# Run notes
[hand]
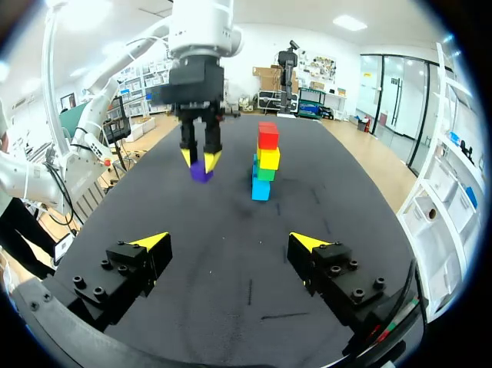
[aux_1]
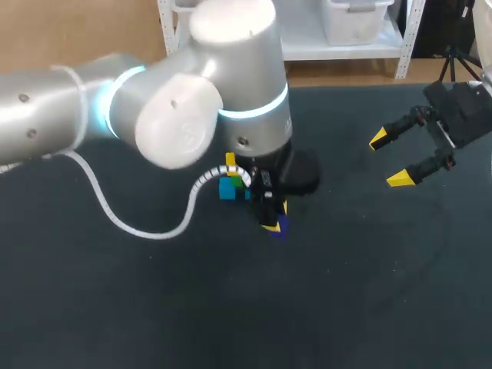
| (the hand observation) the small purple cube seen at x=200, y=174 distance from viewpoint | 281 mm |
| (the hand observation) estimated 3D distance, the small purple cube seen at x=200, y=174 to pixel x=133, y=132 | 3051 mm |
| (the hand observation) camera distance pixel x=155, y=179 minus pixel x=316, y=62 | -3007 mm |
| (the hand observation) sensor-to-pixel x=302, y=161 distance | 407 mm |
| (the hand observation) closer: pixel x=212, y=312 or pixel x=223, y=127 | pixel x=212, y=312 |
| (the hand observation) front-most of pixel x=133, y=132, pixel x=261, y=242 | pixel x=261, y=242 |
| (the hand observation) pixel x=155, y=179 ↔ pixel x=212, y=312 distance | 305 mm |
